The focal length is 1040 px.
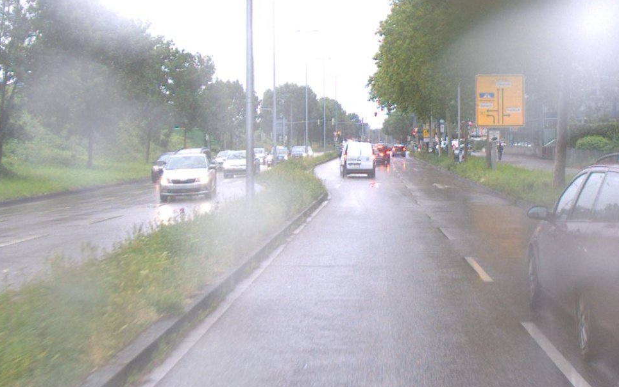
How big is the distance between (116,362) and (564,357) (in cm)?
320

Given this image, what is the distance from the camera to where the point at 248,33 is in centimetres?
2100

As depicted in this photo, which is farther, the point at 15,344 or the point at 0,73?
the point at 0,73

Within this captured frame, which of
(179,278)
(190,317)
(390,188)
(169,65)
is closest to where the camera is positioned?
(190,317)

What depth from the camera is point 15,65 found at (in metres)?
44.4

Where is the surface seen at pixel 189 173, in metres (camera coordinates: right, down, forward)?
(-3.94, -0.64, 34.85)

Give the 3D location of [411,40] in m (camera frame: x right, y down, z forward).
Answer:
(6.19, -8.89, 62.52)

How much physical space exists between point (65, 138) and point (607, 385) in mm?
69482

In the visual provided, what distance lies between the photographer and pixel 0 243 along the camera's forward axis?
18.5 metres

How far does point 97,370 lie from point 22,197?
32.5 metres

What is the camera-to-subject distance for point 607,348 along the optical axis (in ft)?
23.5

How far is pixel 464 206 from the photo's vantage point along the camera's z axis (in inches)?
2164

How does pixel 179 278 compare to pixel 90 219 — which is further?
pixel 90 219

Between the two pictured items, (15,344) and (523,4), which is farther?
(523,4)

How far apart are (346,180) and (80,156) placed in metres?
21.2

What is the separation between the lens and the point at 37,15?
158 ft

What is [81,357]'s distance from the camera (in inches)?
253

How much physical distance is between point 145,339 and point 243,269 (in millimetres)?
4792

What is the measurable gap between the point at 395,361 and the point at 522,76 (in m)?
48.4

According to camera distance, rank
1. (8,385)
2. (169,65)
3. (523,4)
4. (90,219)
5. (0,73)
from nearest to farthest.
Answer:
(8,385), (90,219), (523,4), (0,73), (169,65)

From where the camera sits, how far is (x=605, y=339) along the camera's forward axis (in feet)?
23.4

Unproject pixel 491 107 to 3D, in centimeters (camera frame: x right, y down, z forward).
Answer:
(966, -435, 5440)

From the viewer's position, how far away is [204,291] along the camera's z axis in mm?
10308
